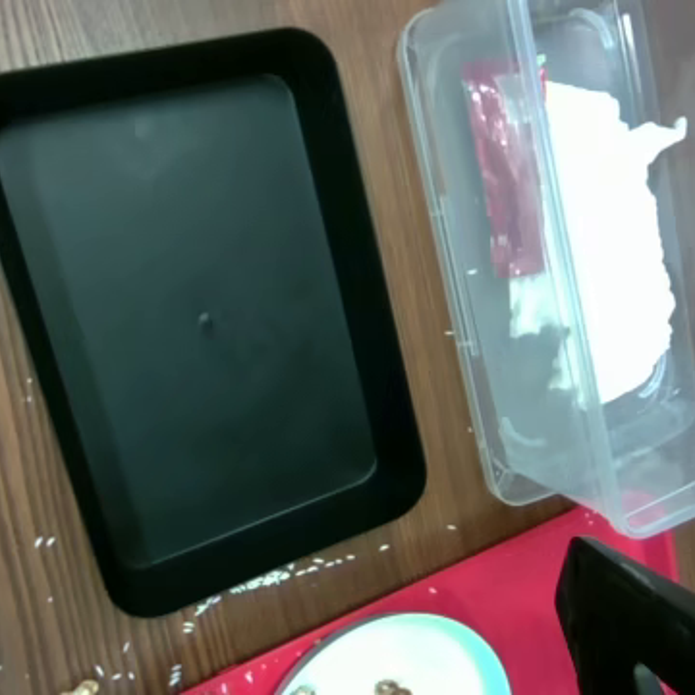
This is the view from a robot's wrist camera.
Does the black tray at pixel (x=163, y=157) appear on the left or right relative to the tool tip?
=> left
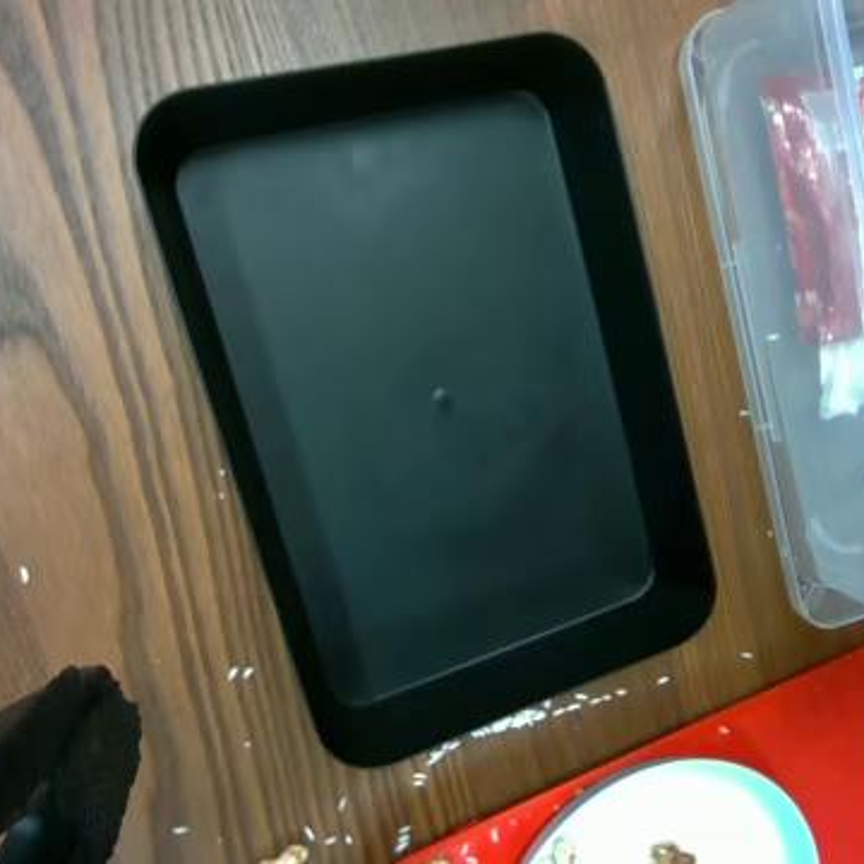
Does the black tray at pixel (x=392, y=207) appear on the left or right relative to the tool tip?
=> left
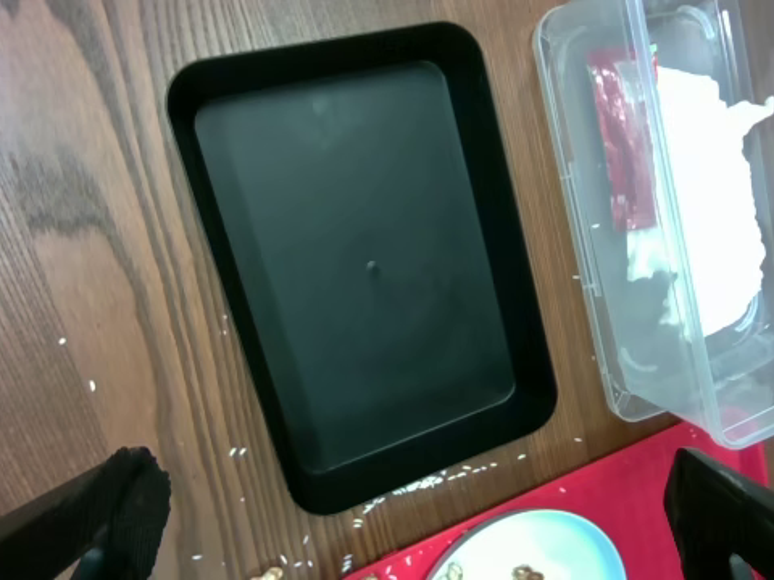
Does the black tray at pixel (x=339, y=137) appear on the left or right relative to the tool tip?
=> left
